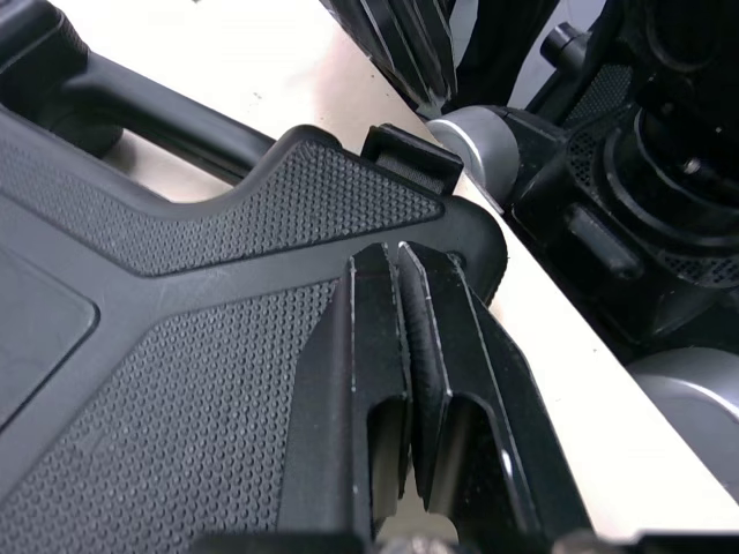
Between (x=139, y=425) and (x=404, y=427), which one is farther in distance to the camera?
(x=139, y=425)

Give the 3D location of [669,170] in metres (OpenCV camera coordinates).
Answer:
(0.158, -0.055, 0.235)

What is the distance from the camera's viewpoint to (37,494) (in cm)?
7.9

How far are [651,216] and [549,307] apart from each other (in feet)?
0.482

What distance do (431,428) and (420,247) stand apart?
0.131 feet

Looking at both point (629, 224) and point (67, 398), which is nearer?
point (67, 398)

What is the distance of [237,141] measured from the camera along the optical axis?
146 mm

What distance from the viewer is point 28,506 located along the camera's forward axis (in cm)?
7.8

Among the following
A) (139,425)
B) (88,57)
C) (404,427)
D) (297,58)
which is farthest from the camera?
(297,58)

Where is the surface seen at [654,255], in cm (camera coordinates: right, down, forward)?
(16.3, -1.1, 25.5)

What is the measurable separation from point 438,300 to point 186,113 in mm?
120

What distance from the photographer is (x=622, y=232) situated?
0.860 ft

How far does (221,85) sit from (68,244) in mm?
139

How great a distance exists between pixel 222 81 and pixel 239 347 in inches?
6.87

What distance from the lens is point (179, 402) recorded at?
0.284ft

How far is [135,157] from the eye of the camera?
186mm

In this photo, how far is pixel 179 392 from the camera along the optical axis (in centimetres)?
8.8

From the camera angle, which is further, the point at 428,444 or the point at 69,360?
the point at 69,360

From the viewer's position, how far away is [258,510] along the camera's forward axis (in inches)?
2.96

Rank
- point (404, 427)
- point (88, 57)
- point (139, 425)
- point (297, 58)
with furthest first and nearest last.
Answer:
1. point (297, 58)
2. point (88, 57)
3. point (139, 425)
4. point (404, 427)

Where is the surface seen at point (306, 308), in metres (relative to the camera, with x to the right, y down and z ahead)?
(-0.013, 0.007, 0.098)

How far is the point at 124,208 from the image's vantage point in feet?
0.371

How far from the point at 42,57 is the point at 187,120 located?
0.046 meters
